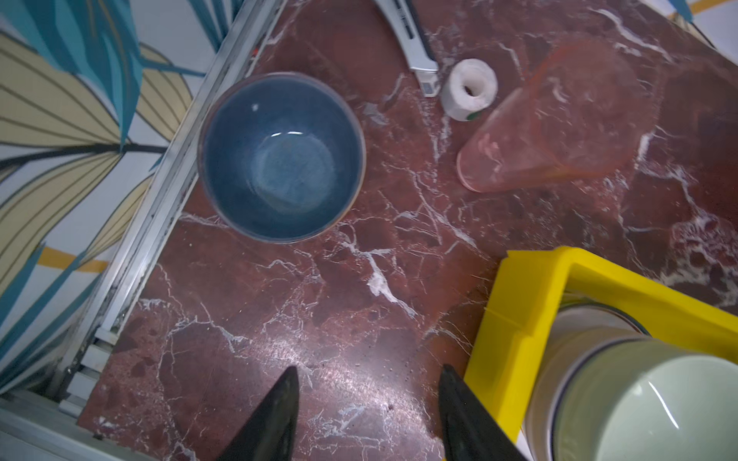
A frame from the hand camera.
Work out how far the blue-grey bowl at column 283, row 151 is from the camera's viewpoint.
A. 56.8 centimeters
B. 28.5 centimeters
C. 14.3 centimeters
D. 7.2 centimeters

B

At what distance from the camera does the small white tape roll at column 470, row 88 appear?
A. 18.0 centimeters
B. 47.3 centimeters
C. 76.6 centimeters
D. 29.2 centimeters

D

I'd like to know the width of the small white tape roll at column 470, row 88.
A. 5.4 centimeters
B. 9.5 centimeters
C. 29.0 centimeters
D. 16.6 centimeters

A

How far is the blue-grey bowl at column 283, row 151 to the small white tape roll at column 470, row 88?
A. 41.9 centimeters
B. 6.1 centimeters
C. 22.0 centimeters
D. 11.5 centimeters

C

